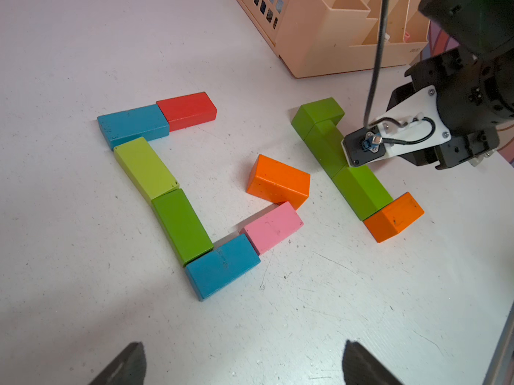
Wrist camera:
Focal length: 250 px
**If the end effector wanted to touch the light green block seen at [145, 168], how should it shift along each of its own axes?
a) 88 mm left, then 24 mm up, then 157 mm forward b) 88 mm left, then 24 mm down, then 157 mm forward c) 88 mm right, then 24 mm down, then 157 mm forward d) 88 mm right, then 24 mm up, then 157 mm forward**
a)

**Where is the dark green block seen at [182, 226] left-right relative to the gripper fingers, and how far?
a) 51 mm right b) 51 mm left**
b)

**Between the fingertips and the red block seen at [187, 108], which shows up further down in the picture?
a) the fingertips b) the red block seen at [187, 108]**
a)

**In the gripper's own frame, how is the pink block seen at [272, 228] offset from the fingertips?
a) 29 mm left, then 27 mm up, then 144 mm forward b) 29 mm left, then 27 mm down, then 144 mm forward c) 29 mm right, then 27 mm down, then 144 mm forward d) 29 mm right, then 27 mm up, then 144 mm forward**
c)

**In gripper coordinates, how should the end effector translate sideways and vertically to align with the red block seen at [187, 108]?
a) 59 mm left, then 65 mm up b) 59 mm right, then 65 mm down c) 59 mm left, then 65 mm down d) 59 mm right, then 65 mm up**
a)

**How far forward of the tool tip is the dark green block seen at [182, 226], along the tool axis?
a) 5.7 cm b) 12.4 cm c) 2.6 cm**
b)

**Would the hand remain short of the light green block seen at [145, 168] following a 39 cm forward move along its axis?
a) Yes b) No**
b)

